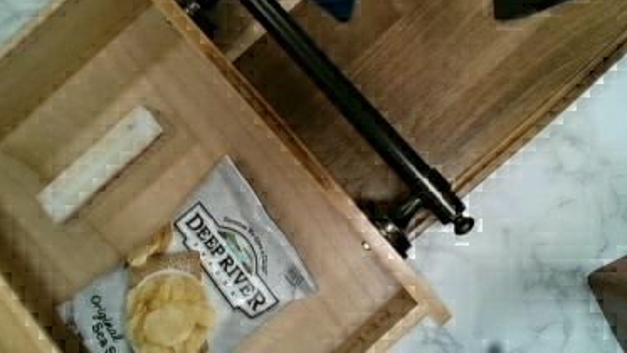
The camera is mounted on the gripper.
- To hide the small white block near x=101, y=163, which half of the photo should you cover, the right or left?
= left
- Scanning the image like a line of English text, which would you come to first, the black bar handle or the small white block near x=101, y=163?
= the small white block
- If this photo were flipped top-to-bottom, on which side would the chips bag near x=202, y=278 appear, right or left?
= left
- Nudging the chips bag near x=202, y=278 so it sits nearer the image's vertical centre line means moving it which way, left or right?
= right
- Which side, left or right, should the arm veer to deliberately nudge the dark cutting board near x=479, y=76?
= right
